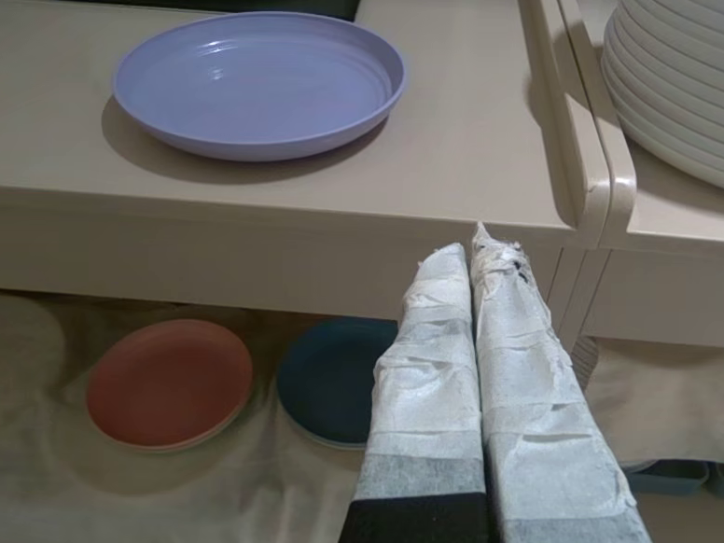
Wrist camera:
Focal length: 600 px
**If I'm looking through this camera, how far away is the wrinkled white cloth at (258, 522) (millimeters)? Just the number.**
677

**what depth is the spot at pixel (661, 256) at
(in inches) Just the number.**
13.2

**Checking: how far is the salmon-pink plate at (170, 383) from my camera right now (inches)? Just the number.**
30.4

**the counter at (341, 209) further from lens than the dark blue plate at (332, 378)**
no

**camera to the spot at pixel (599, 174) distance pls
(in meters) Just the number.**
0.335

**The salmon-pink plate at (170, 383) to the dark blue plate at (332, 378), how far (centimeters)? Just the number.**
20.2

